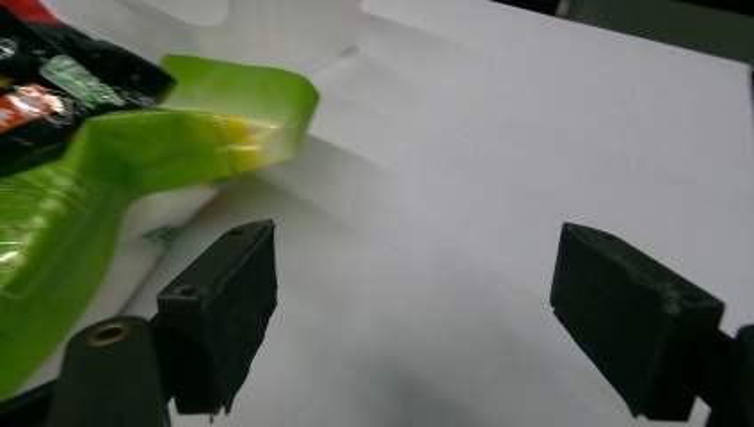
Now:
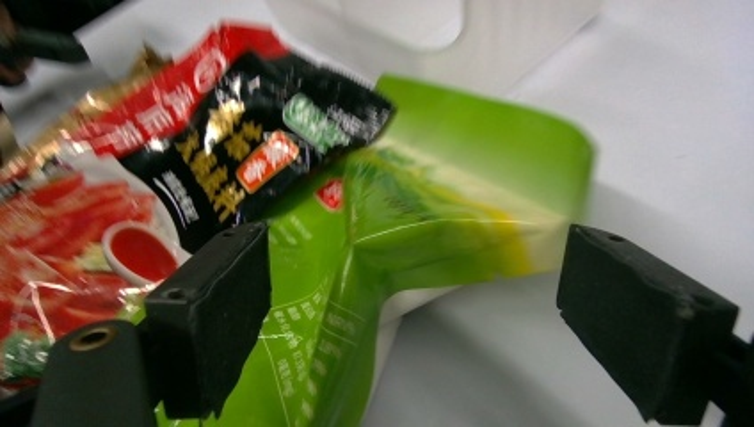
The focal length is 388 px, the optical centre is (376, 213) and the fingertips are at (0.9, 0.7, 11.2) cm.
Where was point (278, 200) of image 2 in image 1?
[26, 151]
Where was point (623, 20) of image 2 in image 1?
[371, 53]
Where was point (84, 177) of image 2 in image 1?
out of view
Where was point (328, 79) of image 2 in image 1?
[103, 49]
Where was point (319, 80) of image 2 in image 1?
[93, 49]
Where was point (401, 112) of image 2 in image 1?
[180, 85]
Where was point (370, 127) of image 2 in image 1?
[147, 94]
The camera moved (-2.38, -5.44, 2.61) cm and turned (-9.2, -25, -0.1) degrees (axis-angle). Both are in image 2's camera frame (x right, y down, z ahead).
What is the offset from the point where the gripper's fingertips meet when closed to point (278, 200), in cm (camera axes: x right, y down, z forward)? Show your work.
Match in image 1: (26, 151)
Lens distortion: small
With the camera's turn undone = (26, 151) rotated by (9.2, 25, 0.1) degrees = (251, 106)
Parallax in y = 106 - 200 = -94 px
Pixels from centre = 106 - 213 = -107 px
Depth = (focal length * move down - pixels from centre * move ahead) / parallax = (388 * (-5.44) - (-107) * 2.61) / (-94) = (-2110.72 - (-279.27)) / (-94) = -1831.45 / (-94) = 19.5 cm
Right of the camera = (x - centre x) * depth / focal length = (278 - 376) * 19.5 / 388 = -4.9 cm
Down from the camera = (y - centre y) * depth / focal length = (200 - 213) * 19.5 / 388 = -0.7 cm
Offset = (right, down, depth) - fingertips = (-4.9, -0.7, 19.5) - (0.9, 0.7, 11.2) = (-5.8, -1.4, 8.3) cm
If I closed now, would that point be between the fingertips? no
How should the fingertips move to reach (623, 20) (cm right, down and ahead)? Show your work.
Match in image 1: (371, 53)
Lens distortion: small
With the camera's turn undone = (371, 53) rotated by (9.2, 25, 0.1) degrees = (560, -48)
Parallax in y = -48 - 20 = -68 px
Pixels from centre = -48 - 213 = -261 px
Depth = (focal length * move down - pixels from centre * move ahead) / parallax = (388 * (-5.44) - (-261) * 2.61) / (-68) = (-2110.72 - (-681.21)) / (-68) = -1429.51 / (-68) = 21.0 cm
Right of the camera ≈ 13.5 cm
Down from the camera ≈ -10.6 cm
Offset = (right, down, depth) - fingertips = (13.5, -10.6, 21.0) - (0.9, 0.7, 11.2) = (12.6, -11.3, 9.8) cm
If I closed now, would that point be between the fingertips? no
